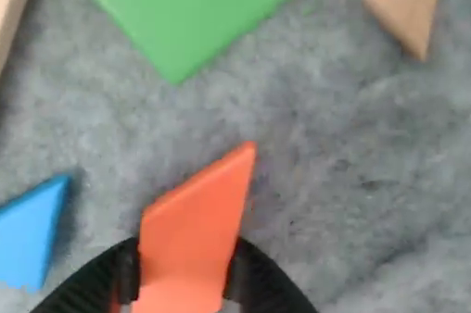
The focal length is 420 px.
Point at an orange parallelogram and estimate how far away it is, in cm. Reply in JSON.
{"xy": [191, 226], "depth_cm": 11.1}
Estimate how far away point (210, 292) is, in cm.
12.1
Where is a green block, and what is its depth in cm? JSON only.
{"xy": [181, 11], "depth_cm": 8.5}
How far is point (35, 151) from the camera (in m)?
0.11
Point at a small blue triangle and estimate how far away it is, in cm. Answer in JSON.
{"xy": [4, 247], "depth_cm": 11.4}
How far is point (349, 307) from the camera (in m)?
0.13
